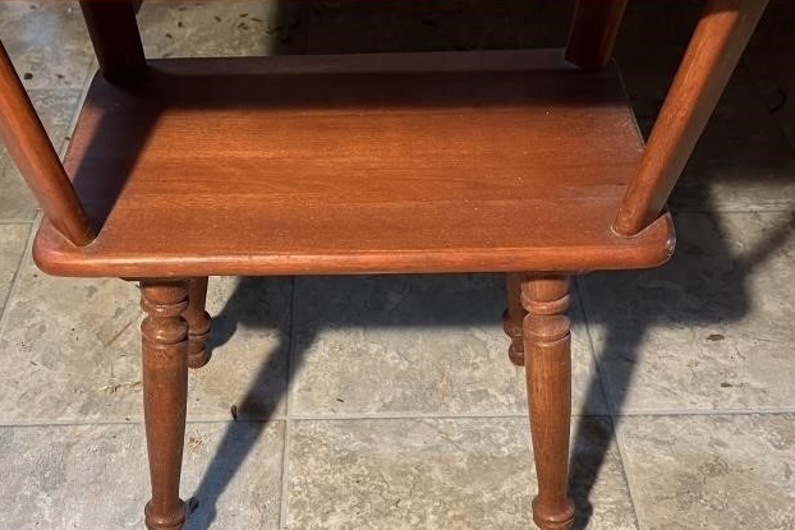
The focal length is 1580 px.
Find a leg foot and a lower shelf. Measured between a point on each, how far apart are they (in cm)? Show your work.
Leg foot: at (548, 409), depth ≈ 121.9 cm
Lower shelf: at (357, 167), depth ≈ 118.9 cm
Difference across the image ≈ 23.8 cm
Depth difference = 121.9 - 118.9 = 3.0 cm
Distance = √(difference across the image² + depth difference²) = √(23.8² + 3.0²) = 24.0 cm
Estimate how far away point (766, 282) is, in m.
1.55
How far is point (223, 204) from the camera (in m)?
1.16
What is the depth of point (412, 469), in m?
1.38
